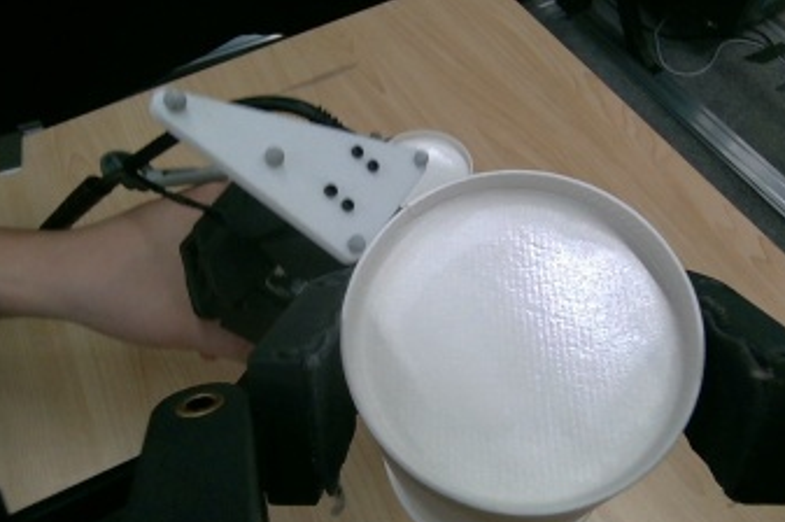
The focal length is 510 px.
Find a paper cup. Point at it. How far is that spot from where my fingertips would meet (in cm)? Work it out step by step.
Where the fingertips would meet: pixel (509, 315), depth ≈ 11.2 cm
Paper cup: pixel (522, 341), depth ≈ 7.8 cm
Ahead = object depth − fingertip depth = 7.8 − 11.2 = -3.4 cm
Right of the fingertips ≈ -0.1 cm
Down from the fingertips ≈ 0.1 cm
Straight-line distance = √(ahead² + right² + down²) = √((-3.4)² + (-0.1)² + 0.1²) = 3.4 cm
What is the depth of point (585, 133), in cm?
48.0
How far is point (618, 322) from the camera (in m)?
0.080
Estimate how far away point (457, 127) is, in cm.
48.1
